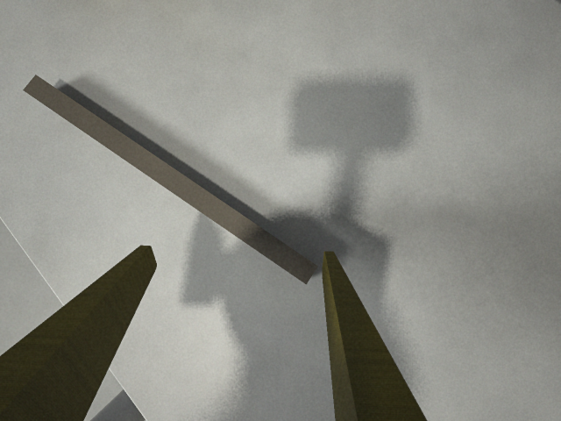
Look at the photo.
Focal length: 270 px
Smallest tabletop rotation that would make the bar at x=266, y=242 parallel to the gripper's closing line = 32 degrees
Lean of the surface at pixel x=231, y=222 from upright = 90 degrees
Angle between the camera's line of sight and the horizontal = 84 degrees
